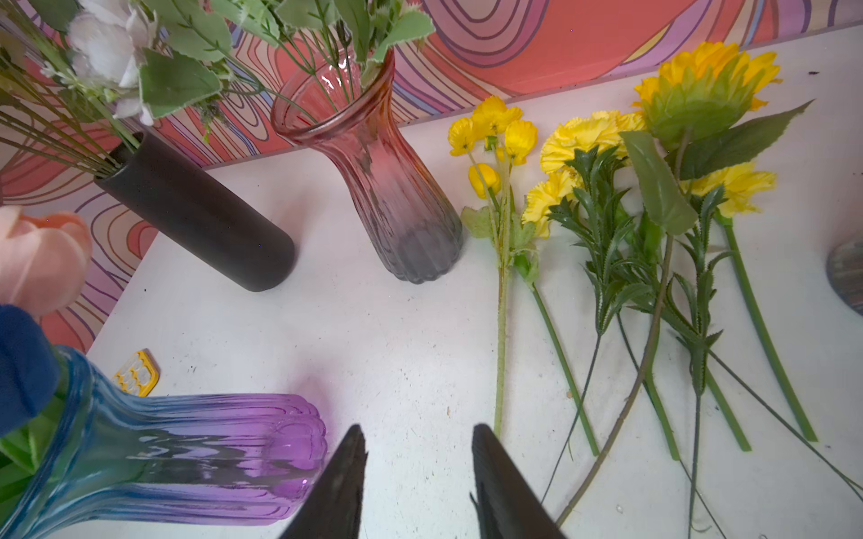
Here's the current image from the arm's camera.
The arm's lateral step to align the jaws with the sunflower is 8.6 in to the right.
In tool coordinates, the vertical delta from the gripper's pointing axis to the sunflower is 4.2 in up.
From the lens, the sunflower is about 9.2 in away.
